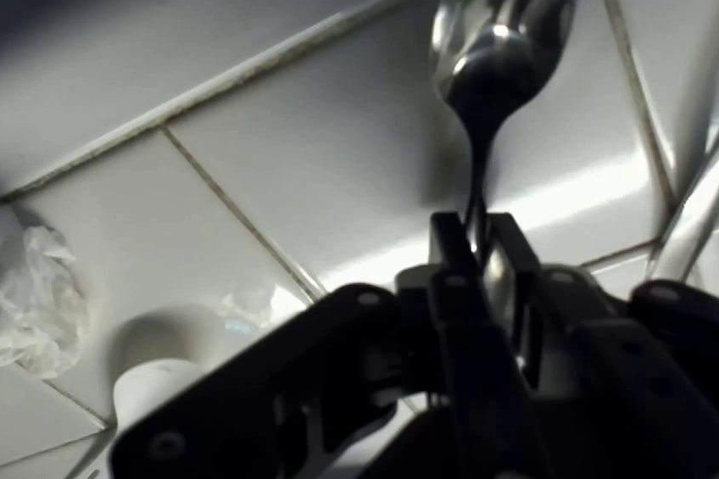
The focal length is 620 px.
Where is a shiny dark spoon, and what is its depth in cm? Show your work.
Pixel: (504, 30)
Endpoints: (430, 63), (533, 97)
Span in pixels = sqrt((533 - 430)^2 + (97 - 63)^2) = 108 px
Actual span: about 2.5 cm
Depth = focal length * actual span / span in pixels = 620 * 2.5 / 108 = 14.4 cm
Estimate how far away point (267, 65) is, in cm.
15.1
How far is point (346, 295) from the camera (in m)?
0.119
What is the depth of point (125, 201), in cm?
17.9
